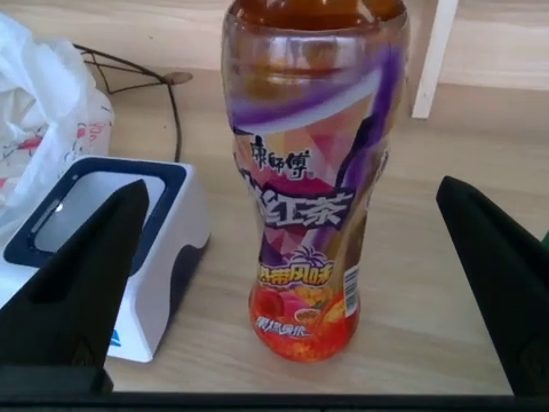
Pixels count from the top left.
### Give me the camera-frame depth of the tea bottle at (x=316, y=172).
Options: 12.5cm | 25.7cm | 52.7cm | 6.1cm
12.5cm

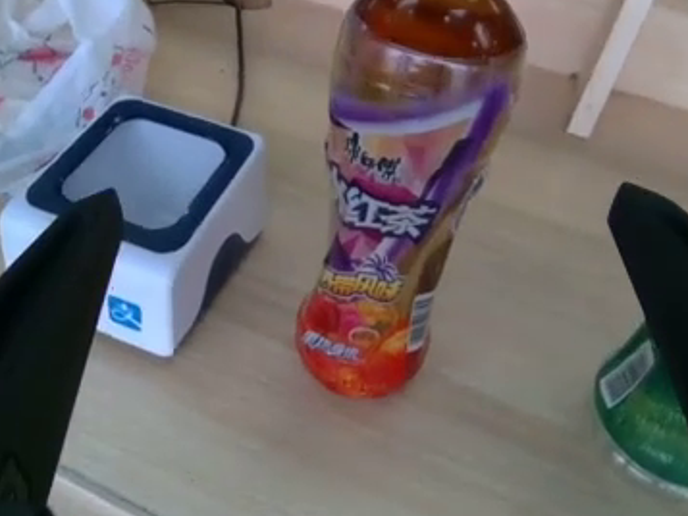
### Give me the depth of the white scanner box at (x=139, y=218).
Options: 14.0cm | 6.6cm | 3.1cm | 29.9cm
29.9cm

